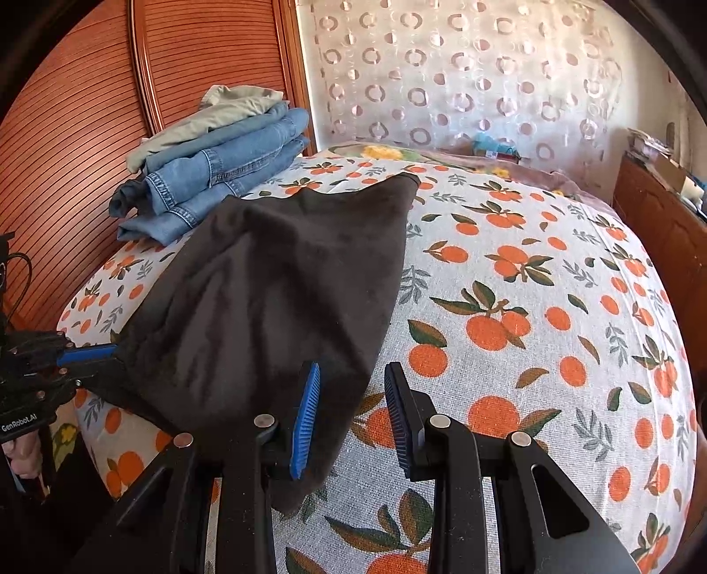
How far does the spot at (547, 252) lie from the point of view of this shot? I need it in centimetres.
20.6 centimetres or so.

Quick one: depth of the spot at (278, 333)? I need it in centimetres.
It's about 16.7 centimetres away.

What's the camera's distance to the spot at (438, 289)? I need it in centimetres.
Looks like 18.6 centimetres.

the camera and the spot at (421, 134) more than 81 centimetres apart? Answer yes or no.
yes

